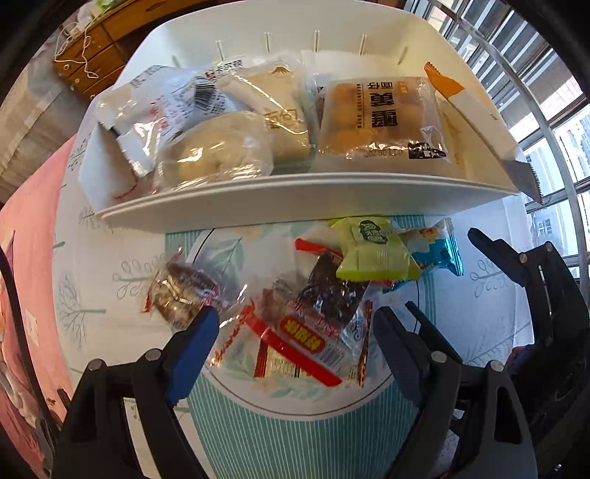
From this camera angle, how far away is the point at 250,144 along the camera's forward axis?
0.383ft

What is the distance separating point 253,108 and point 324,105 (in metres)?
0.055

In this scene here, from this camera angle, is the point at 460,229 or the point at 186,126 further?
the point at 460,229

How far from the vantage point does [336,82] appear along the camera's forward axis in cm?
14.6

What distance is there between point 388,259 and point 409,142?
72mm

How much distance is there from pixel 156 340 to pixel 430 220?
26.9 cm

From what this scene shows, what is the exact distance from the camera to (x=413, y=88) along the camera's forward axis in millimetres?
115

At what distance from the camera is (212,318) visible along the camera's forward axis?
4.03 inches

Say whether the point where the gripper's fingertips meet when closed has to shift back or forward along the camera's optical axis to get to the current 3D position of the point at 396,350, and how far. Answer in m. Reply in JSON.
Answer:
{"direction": "back", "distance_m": 0.048}

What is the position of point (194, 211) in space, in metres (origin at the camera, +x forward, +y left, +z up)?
(0.118, 0.055, 0.021)

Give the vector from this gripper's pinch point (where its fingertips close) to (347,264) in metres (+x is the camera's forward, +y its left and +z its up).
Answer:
(0.002, -0.032, 0.026)

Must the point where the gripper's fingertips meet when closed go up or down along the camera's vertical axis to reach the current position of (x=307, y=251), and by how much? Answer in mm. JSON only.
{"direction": "up", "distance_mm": 33}

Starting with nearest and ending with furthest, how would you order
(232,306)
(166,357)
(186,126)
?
(166,357), (186,126), (232,306)

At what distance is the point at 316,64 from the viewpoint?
20.2cm

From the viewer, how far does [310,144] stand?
15.6 cm

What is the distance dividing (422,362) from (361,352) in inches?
4.09

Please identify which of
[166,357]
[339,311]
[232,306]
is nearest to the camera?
[166,357]

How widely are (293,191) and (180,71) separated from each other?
119 mm

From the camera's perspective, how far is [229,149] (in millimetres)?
114

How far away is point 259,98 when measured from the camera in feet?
0.489

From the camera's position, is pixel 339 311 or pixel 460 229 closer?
pixel 339 311

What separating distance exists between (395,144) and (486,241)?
0.314 feet

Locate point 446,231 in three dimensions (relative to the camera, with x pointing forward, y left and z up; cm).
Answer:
(15.8, -12.6, 1.5)

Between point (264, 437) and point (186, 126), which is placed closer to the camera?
point (186, 126)

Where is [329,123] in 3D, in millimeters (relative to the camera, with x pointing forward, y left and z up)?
(143, -26, 89)

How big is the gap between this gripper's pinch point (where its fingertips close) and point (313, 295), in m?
0.024

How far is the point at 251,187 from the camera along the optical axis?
0.092 metres
